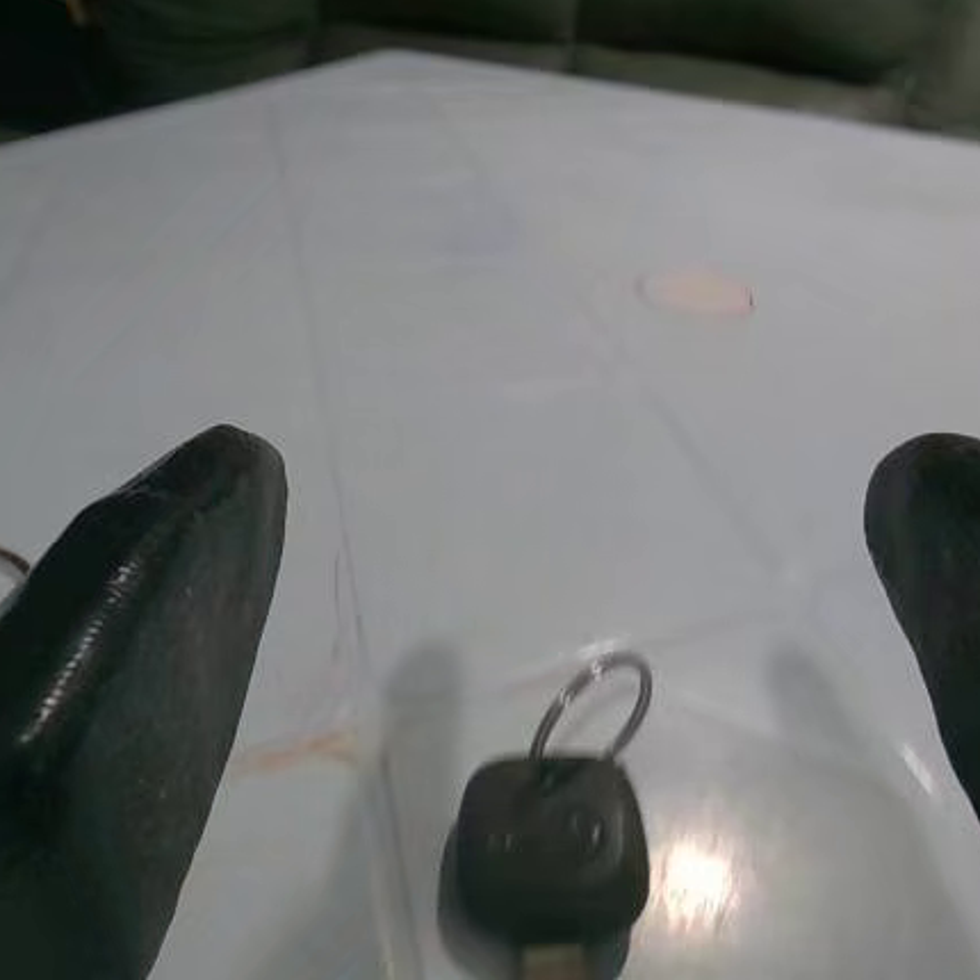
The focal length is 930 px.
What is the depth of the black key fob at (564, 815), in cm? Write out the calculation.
Real span ≈ 3.1 cm
Edges: (456, 815), (641, 815)
Span in pixels = 641 - 456 = 185 px
Distance from the camera = focal length * real span / span in pixels = 930 * 3.1 / 185 = 15.6 cm
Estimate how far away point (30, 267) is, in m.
0.364
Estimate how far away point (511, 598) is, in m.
0.226
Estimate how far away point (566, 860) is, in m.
0.145
